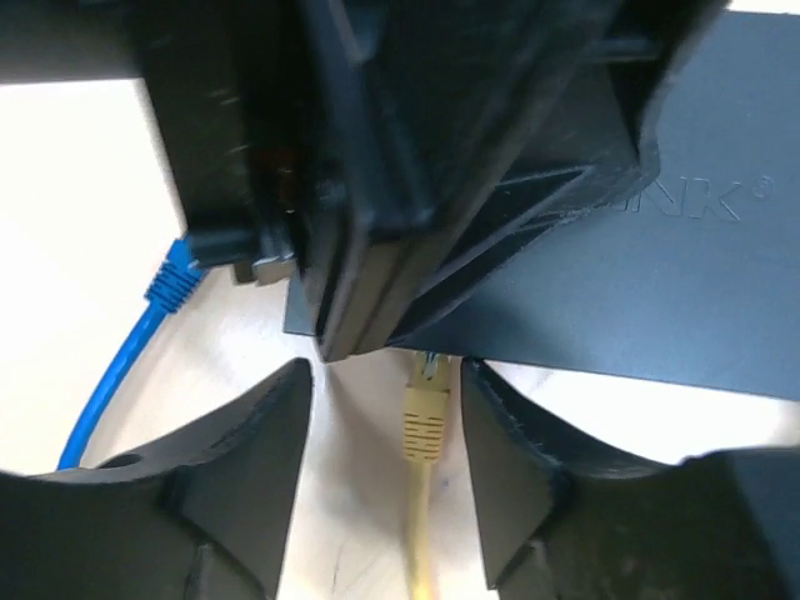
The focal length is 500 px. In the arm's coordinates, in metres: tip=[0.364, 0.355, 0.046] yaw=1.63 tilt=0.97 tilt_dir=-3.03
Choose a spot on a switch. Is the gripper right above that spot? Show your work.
Switch: pixel (650, 288)
Going straight down, the gripper lands at: (390, 365)
Error right in the image ≈ 0.073 m
Error up in the image ≈ 0.021 m
Image right, in the arm's axes = (cos(yaw), sin(yaw)) = (cos(1.63), sin(1.63)) = (-0.059, 0.998)
Image up, in the arm's axes = (-sin(yaw), cos(yaw)) = (-0.998, -0.059)
Move = error right · image right + error up · image up = 0.073 · (-0.059, 0.998) + 0.021 · (-0.998, -0.059) = (-0.025, 0.072) m
Goal = tip + move = (0.364, 0.355) + (-0.025, 0.072) = (0.339, 0.427) m
Distance to move = √((-0.025)² + 0.072²) = 0.076 m
Lined up (within 0.02 m)? 0.076 ≥ 0.02, so no
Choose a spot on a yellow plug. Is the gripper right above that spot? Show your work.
Yellow plug: pixel (425, 419)
Going straight down, the gripper lands at: (390, 365)
Error right in the image ≈ 0.011 m
Error up in the image ≈ -0.017 m
Image right, in the arm's axes = (cos(yaw), sin(yaw)) = (cos(1.63), sin(1.63)) = (-0.059, 0.998)
Image up, in the arm's axes = (-sin(yaw), cos(yaw)) = (-0.998, -0.059)
Move = error right · image right + error up · image up = 0.011 · (-0.059, 0.998) + (-0.017) · (-0.998, -0.059) = (0.016, 0.012) m
Goal = tip + move = (0.364, 0.355) + (0.016, 0.012) = (0.380, 0.367) m
Distance to move = √(0.016² + 0.012²) = 0.02000 m
Lined up (within 0.02 m)? 0.02000 ≥ 0.02, so no
